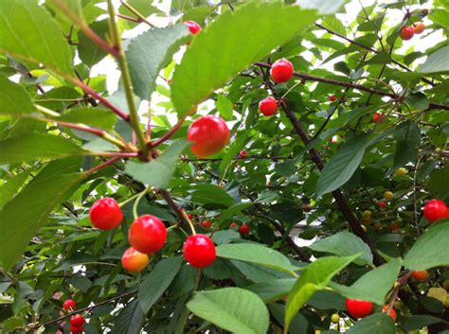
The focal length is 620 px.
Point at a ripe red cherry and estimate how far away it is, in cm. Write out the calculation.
Position in the image: (207, 135)
Edges: (193, 153), (222, 119)
Span in pixels = √((222 - 193)² + (153 - 119)²) = 45 px
Actual span ≈ 2.2 cm
Depth = focal length · actual span / span in pixels = 620 · 2.2 / 45 = 30.3 cm
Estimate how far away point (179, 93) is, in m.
0.303
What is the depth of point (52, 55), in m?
0.298
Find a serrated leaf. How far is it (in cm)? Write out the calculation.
Position in the image: (152, 56)
Edges: (134, 88), (176, 25)
Span in pixels = √((176 - 134)² + (88 - 25)²) = 76 px
Actual span ≈ 4.0 cm
Depth = focal length · actual span / span in pixels = 620 · 4.0 / 76 = 32.6 cm
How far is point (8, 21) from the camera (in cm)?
29.4
